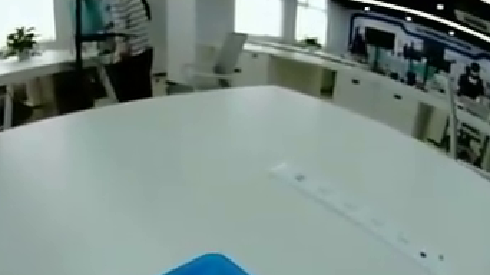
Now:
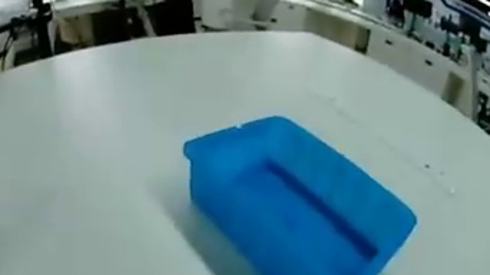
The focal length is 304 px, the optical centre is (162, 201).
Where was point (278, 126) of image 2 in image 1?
[215, 270]
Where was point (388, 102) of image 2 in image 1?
[368, 164]
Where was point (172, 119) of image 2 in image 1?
[83, 239]
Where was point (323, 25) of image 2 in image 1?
[287, 72]
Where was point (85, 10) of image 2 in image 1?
[42, 72]
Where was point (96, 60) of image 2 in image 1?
[23, 143]
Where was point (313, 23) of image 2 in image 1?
[277, 72]
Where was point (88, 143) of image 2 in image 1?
out of view
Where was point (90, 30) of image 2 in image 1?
[52, 91]
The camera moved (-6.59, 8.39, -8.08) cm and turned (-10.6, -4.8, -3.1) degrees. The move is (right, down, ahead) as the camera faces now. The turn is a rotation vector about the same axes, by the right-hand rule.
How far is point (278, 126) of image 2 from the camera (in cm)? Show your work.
Match in image 1: (215, 270)
Lens distortion: too large to triangulate
Depth by eye ≈ 27.6 cm
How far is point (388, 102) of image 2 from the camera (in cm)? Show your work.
Match in image 1: (368, 164)
Lens distortion: too large to triangulate
Depth by eye ≈ 47.6 cm
